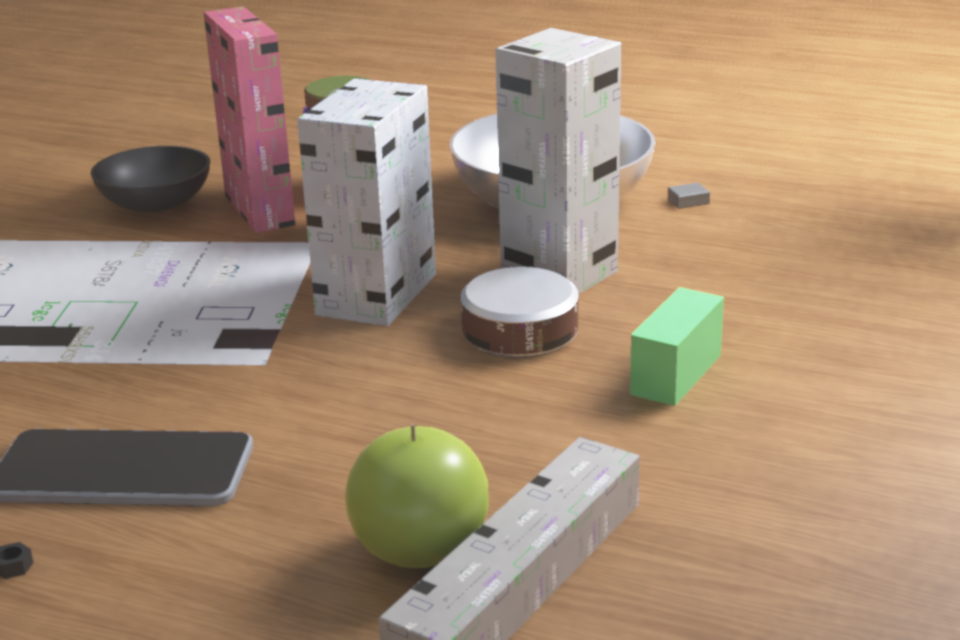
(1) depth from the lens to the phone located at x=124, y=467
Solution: Roughly 90.2 centimetres from the viewpoint.
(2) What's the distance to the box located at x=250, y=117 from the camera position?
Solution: It's about 119.2 centimetres away.
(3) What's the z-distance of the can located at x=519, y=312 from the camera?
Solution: Close to 101.4 centimetres.
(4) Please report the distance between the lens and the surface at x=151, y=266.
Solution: Maybe 118.4 centimetres.
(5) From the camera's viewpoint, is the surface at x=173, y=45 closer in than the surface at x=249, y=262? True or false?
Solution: false
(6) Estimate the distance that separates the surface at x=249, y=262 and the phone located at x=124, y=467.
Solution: 31.7 centimetres or so.
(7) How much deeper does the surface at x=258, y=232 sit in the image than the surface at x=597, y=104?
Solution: The gap is 17.6 centimetres.
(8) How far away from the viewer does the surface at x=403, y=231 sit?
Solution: Close to 107.9 centimetres.
